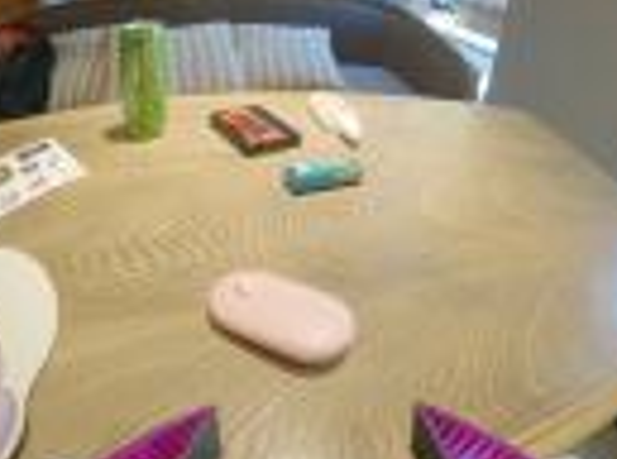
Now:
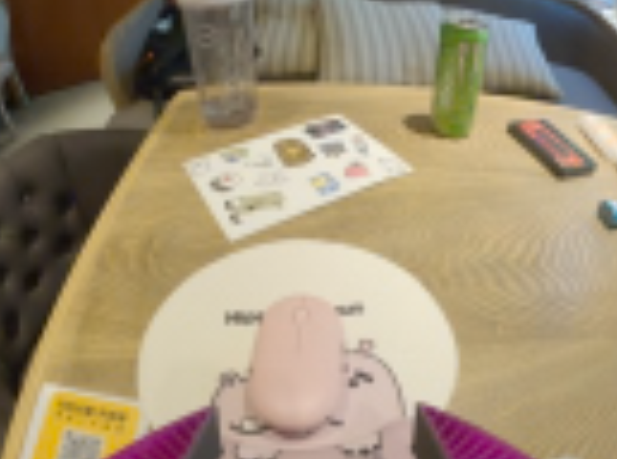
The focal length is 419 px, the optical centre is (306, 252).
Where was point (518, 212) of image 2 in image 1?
[179, 194]
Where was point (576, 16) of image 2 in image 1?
[376, 14]
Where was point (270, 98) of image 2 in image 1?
[2, 133]
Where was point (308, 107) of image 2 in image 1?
[31, 135]
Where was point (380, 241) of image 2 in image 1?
[30, 240]
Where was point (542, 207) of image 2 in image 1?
[212, 186]
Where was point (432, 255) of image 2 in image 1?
[70, 246]
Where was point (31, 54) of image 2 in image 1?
out of view
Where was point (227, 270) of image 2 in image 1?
out of view
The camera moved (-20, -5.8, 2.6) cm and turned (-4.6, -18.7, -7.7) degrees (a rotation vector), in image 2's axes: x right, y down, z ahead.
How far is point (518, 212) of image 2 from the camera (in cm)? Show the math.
Match in image 1: (179, 194)
Lens distortion: too large to triangulate
Depth by eye ≈ 39.3 cm
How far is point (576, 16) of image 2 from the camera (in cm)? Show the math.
Match in image 1: (376, 14)
Lens distortion: too large to triangulate
Depth by eye ≈ 116.9 cm
